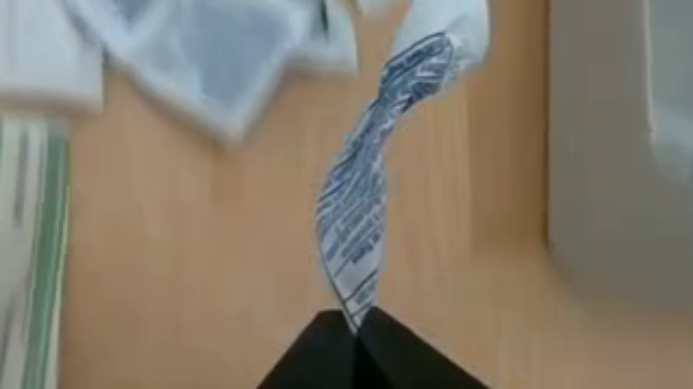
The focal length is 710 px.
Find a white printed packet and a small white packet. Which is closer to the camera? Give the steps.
White printed packet: pixel (353, 222), depth ≈ 12.1 cm
Small white packet: pixel (209, 66), depth ≈ 22.2 cm
Comparison: 12.1 < 22.2
Closer to the camera: white printed packet
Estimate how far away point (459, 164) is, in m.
0.25
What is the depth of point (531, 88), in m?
0.26
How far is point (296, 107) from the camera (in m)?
0.24
